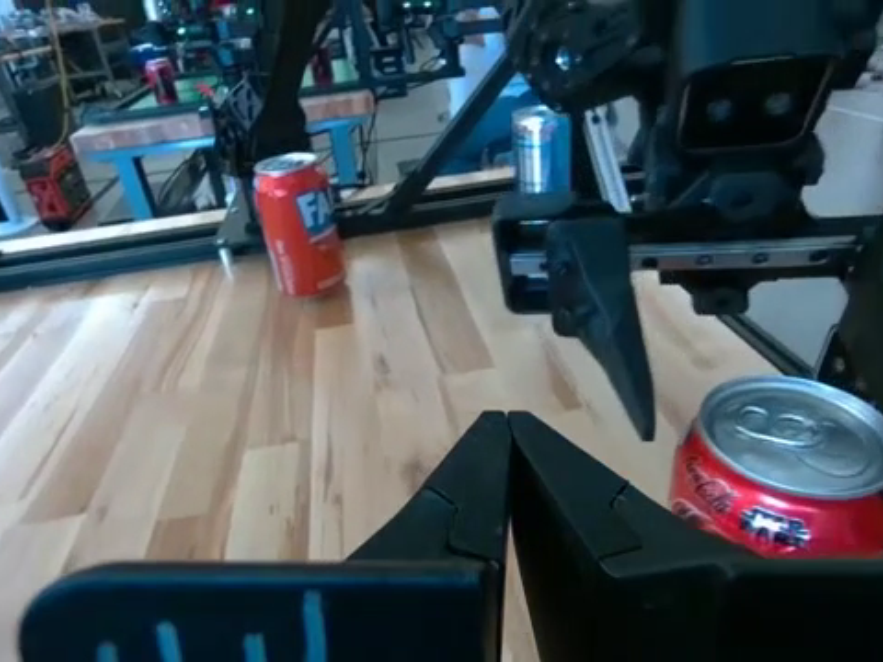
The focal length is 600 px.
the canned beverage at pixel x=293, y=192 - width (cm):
6.2
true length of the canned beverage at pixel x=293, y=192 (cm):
12.7
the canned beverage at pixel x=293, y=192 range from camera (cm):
50.7
